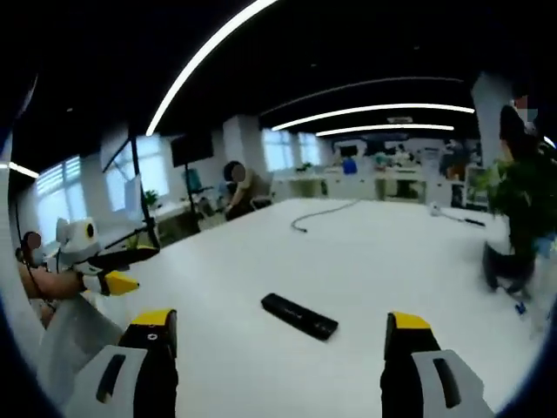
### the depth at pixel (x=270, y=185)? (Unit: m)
2.49

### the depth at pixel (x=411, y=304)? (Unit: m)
0.25

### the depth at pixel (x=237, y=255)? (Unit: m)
0.57

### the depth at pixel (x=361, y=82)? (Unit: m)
2.53

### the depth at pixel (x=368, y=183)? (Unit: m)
2.36

